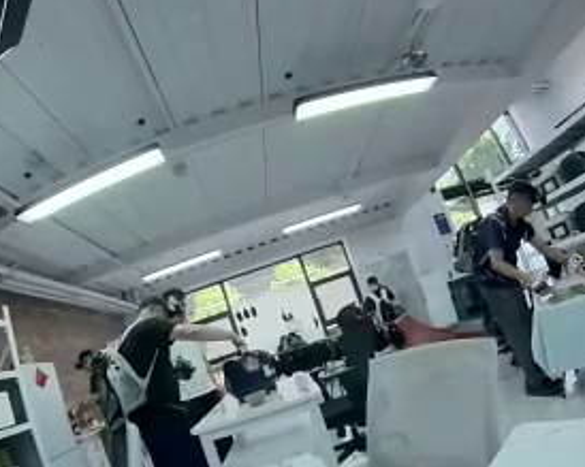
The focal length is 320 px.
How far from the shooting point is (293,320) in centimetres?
468.3

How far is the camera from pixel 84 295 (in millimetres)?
3927

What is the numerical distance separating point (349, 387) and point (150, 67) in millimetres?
2460

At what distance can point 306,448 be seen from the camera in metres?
1.192

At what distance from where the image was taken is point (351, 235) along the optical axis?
5.228m

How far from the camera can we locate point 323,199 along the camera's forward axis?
4548 millimetres

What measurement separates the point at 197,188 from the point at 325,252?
2351mm

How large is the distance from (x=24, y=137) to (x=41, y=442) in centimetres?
234.4

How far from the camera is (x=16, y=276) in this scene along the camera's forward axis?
2650mm

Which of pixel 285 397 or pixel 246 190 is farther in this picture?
pixel 246 190

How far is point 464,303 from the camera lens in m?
5.318

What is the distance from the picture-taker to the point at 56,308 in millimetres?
3697

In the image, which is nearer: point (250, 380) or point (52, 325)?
point (250, 380)

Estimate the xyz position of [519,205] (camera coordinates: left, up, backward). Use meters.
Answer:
(-1.639, 0.268, -2.173)

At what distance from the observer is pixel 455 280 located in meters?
5.352

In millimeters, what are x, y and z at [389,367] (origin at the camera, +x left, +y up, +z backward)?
(-305, -396, -910)

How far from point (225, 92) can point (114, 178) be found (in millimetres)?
1062

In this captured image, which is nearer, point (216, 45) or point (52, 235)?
point (216, 45)

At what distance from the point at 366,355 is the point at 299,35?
2271 mm

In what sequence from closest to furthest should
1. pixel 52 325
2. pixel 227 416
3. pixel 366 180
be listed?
pixel 227 416, pixel 52 325, pixel 366 180

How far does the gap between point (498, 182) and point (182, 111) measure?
126.34 inches

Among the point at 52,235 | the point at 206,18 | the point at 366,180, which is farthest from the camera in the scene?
the point at 366,180

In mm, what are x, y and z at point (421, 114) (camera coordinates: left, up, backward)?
(-1476, 1407, -3696)
